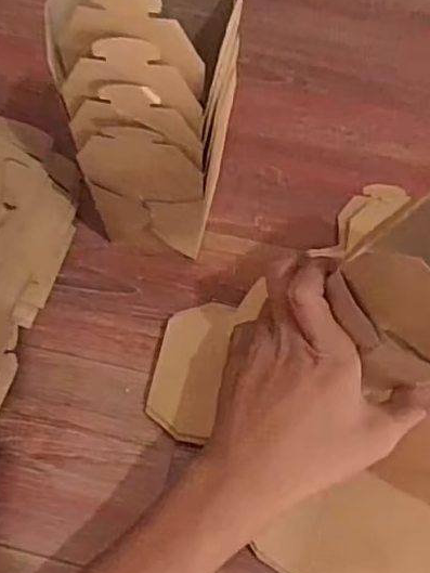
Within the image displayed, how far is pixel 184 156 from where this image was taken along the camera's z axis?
1.313 feet

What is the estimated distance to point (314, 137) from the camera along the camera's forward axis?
58.1 centimetres

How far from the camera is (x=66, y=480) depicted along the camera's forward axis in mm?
408

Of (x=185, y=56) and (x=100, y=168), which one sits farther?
(x=100, y=168)

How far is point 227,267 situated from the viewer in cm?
50.1

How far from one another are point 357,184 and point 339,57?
0.521 feet

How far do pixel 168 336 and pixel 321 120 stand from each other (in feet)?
0.843

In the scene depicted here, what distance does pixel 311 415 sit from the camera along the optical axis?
345 millimetres

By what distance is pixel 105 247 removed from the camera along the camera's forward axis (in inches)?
19.69

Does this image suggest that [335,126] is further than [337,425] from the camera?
Yes

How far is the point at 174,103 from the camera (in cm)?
36.5

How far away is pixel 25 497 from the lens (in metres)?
0.401

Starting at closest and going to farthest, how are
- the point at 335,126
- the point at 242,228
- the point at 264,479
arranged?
the point at 264,479 < the point at 242,228 < the point at 335,126

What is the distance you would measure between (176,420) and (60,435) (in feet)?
0.244

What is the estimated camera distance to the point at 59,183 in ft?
1.656

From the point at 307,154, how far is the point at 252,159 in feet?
0.160

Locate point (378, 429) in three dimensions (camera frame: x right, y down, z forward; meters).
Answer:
(0.086, 0.075, 0.347)

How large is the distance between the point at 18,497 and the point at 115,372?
0.324ft

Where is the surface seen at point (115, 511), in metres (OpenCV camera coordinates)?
(-0.061, 0.139, 0.404)

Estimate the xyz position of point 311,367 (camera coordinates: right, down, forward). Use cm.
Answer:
(5.1, 4.3, 35.0)

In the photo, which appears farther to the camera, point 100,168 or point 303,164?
point 303,164

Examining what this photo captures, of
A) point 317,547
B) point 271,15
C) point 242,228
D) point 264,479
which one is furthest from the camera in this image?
point 271,15

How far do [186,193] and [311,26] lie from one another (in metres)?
0.322
